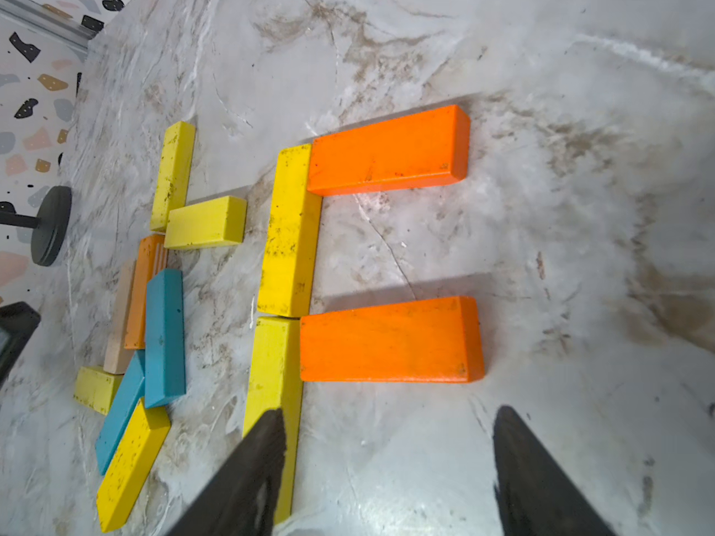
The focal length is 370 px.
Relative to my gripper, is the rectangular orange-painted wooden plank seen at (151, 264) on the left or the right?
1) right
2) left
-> 2
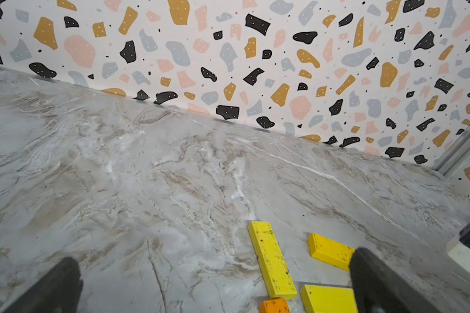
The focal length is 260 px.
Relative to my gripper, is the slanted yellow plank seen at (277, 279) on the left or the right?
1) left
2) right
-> 2
